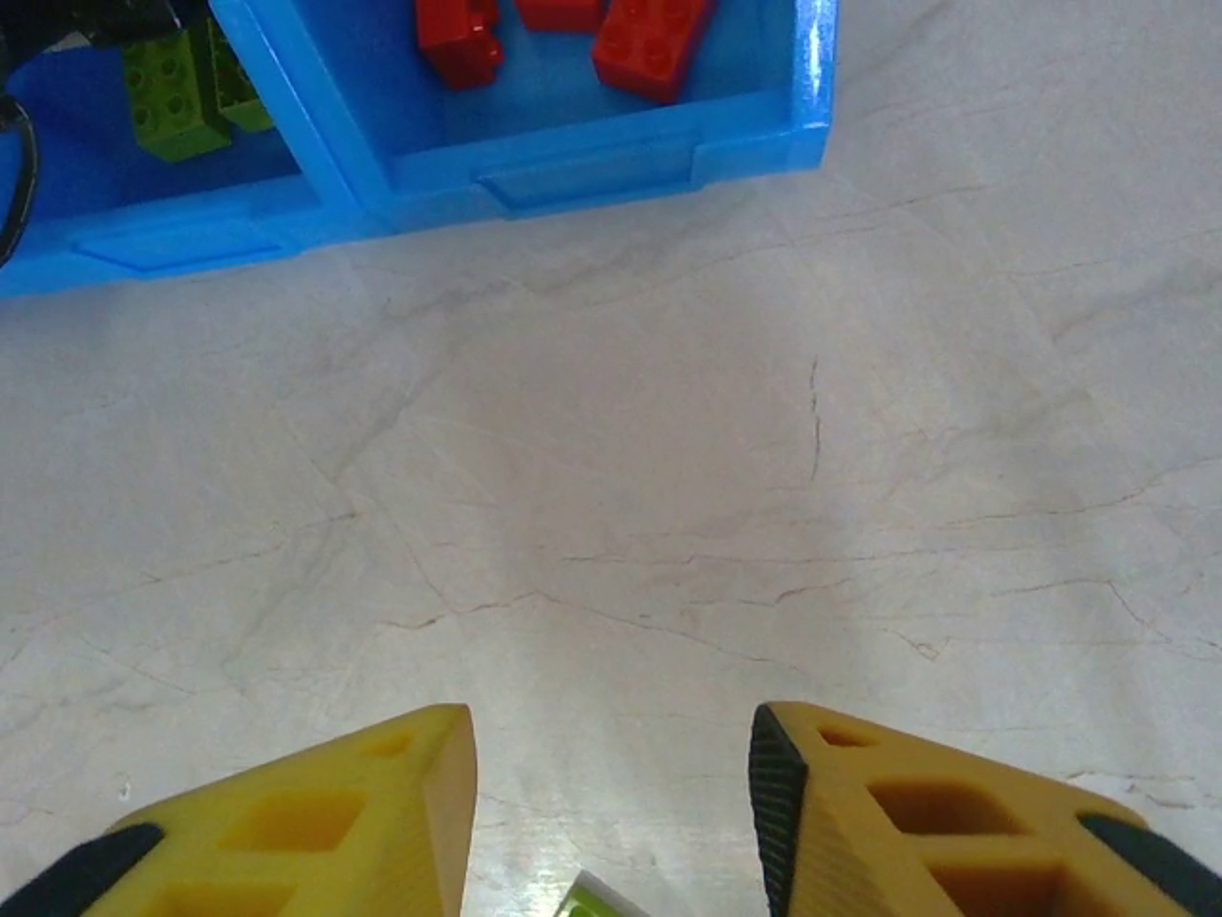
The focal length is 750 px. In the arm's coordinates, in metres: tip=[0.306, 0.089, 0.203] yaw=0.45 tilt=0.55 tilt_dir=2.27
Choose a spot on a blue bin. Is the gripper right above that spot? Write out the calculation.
Blue bin: at (375, 151)
Where the gripper would land: (686, 589)
Gap right in the image ≈ -0.091 m
Gap up in the image ≈ 0.142 m
Image right, in the arm's axes = (cos(yaw), sin(yaw)) = (cos(0.45), sin(0.45)) = (0.900, 0.435)
Image up, in the arm's axes = (-sin(yaw), cos(yaw)) = (-0.435, 0.900)
Move = gap right × image right + gap up × image up = -0.091 × (0.900, 0.435) + 0.142 × (-0.435, 0.900) = (-0.144, 0.088) m
New position = tip + move = (0.306, 0.089) + (-0.144, 0.088) = (0.162, 0.177) m
Length of the move = √((-0.144)² + 0.088²) = 0.169 m
Lined up (within 0.02 m)? 0.169 ≥ 0.02, so no
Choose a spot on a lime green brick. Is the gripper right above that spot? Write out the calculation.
Lime green brick: at (180, 125)
Where the gripper would land: (686, 589)
Gap right in the image ≈ -0.198 m
Gap up in the image ≈ 0.184 m
Image right, in the arm's axes = (cos(yaw), sin(yaw)) = (cos(0.45), sin(0.45)) = (0.900, 0.435)
Image up, in the arm's axes = (-sin(yaw), cos(yaw)) = (-0.435, 0.900)
Move = gap right × image right + gap up × image up = -0.198 × (0.900, 0.435) + 0.184 × (-0.435, 0.900) = (-0.258, 0.079) m
New position = tip + move = (0.306, 0.089) + (-0.258, 0.079) = (0.048, 0.168) m
Length of the move = √((-0.258)² + 0.079²) = 0.270 m
Lined up (within 0.02 m)? 0.270 ≥ 0.02, so no
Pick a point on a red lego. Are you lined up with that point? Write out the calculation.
Red lego: at (455, 39)
Where the gripper would land: (686, 589)
Gap right in the image ≈ -0.077 m
Gap up in the image ≈ 0.197 m
Image right, in the arm's axes = (cos(yaw), sin(yaw)) = (cos(0.45), sin(0.45)) = (0.900, 0.435)
Image up, in the arm's axes = (-sin(yaw), cos(yaw)) = (-0.435, 0.900)
Move = gap right × image right + gap up × image up = -0.077 × (0.900, 0.435) + 0.197 × (-0.435, 0.900) = (-0.155, 0.144) m
New position = tip + move = (0.306, 0.089) + (-0.155, 0.144) = (0.151, 0.233) m
Length of the move = √((-0.155)² + 0.144²) = 0.212 m
Lined up (within 0.02 m)? 0.212 ≥ 0.02, so no
